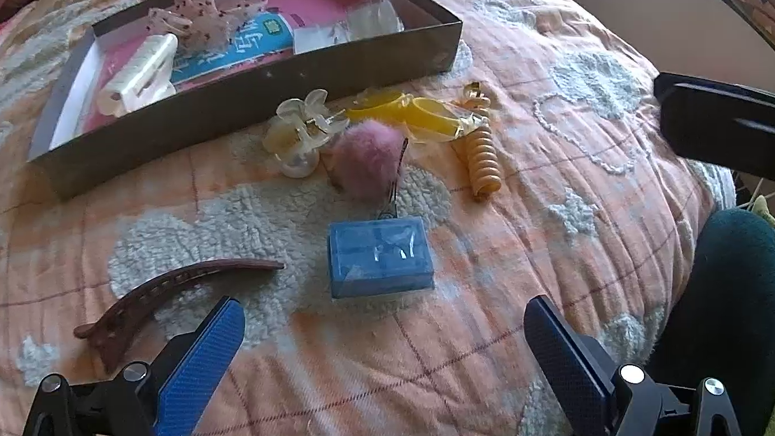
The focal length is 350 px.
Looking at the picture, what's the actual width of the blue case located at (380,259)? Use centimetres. 4.3 centimetres
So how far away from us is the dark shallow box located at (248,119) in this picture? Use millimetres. 191 millimetres
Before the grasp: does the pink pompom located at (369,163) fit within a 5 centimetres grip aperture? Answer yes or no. yes
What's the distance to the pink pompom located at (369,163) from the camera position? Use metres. 0.161 metres
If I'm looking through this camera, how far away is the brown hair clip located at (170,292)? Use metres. 0.136 metres
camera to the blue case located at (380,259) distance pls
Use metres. 0.139 metres
